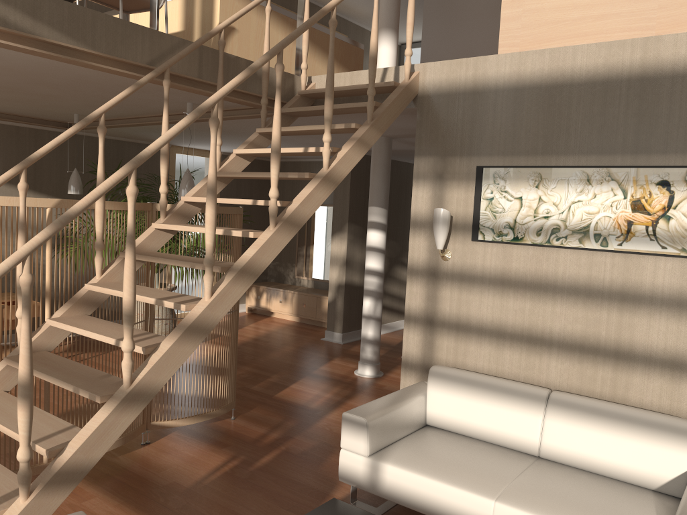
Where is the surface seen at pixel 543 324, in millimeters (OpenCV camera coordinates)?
(1232, 411, 3661)

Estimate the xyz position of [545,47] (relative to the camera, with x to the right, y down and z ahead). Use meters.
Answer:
(1.29, -1.34, 3.79)

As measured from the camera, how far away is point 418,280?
417 cm

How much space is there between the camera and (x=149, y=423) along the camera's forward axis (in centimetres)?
406

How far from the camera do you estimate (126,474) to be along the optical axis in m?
3.60

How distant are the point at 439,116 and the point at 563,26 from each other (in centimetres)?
93

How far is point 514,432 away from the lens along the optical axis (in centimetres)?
327

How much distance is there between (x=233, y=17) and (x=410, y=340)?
2.52 metres

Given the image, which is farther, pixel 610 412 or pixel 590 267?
pixel 590 267

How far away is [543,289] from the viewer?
12.0 ft

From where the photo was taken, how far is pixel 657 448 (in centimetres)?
287

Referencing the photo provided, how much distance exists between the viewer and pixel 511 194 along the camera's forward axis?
374 centimetres

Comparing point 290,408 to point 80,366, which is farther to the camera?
point 290,408

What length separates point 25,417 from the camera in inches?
84.7

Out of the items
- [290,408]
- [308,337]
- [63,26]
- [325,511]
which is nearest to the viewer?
[325,511]

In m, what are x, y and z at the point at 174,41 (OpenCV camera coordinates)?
(-1.07, -1.37, 3.76)

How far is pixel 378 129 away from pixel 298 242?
18.2 ft

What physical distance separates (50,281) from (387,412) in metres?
1.99

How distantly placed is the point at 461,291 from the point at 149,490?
228 centimetres

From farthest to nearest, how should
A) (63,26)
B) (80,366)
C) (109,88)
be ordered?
(109,88) → (63,26) → (80,366)

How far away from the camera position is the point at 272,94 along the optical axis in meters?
4.49

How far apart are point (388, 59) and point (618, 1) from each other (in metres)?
2.57
